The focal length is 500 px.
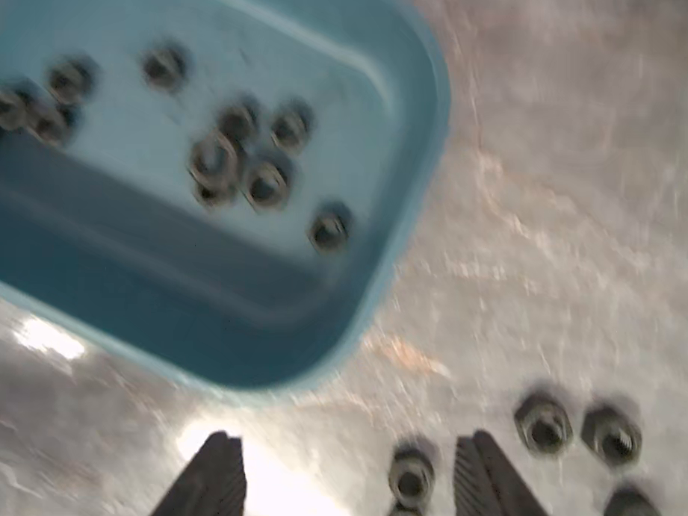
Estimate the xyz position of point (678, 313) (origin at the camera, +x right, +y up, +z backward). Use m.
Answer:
(0.173, -0.024, -0.266)

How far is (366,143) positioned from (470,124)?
0.06 metres

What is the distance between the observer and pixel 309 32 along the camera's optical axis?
0.795 ft

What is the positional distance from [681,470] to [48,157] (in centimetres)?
35.8

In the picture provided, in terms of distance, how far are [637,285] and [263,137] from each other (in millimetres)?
205

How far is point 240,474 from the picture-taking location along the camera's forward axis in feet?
0.37

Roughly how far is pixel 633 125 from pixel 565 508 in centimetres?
18.8

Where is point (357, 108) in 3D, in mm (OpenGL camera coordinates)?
(7, 72, -248)

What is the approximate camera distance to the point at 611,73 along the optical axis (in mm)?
250

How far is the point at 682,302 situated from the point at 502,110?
131mm

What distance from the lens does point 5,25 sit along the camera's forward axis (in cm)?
24.2

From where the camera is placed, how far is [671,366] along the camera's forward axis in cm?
27.0

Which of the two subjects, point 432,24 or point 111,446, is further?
point 111,446

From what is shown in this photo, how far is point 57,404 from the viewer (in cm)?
26.9

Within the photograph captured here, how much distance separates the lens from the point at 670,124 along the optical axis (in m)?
0.25

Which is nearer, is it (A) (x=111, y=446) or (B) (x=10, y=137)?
(B) (x=10, y=137)

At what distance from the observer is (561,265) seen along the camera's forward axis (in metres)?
0.26

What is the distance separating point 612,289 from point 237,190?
198mm

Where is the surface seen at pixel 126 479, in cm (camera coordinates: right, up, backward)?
(-11.1, -10.3, -27.4)

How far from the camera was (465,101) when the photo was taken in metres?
0.25

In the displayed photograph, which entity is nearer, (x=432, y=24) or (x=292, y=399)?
(x=432, y=24)
